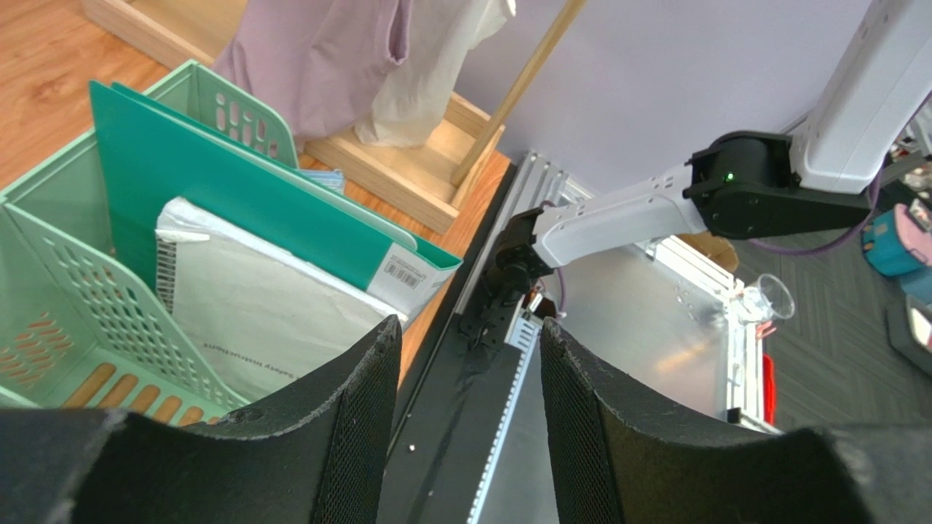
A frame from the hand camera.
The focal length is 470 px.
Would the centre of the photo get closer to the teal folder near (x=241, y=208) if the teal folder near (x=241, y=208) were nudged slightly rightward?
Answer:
yes
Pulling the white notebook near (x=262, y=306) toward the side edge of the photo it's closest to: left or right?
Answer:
left
